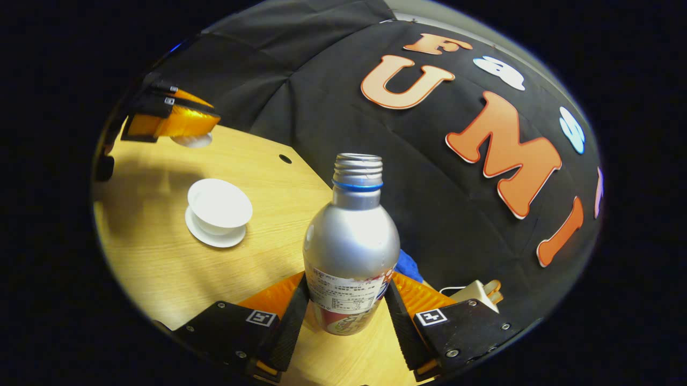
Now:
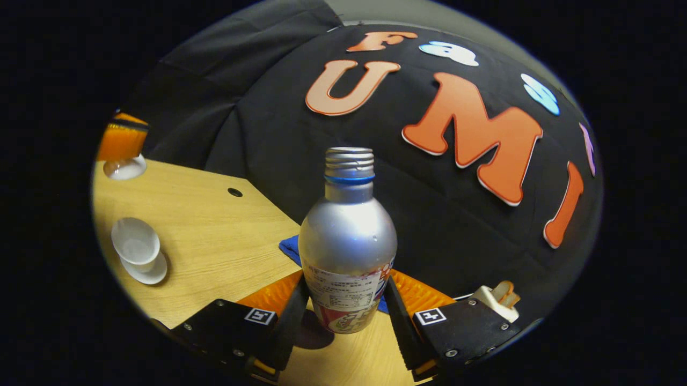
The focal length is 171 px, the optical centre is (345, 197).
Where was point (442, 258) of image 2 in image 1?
[453, 246]
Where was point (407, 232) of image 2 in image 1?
[431, 220]
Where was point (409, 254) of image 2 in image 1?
[428, 238]
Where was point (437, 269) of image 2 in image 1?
[446, 255]
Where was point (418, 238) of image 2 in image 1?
[438, 226]
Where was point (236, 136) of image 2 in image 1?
[283, 108]
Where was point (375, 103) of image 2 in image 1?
[428, 105]
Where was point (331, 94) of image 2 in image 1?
[387, 88]
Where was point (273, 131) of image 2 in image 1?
[325, 109]
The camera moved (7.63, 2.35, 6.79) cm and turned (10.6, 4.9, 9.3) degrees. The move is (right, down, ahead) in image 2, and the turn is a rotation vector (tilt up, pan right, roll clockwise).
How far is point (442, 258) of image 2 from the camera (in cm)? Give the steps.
In image 1: (453, 246)
Lens distortion: too large to triangulate
Estimated depth ≈ 32.7 cm
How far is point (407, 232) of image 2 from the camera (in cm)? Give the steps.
In image 1: (431, 220)
Lens distortion: too large to triangulate
Estimated depth ≈ 36.0 cm
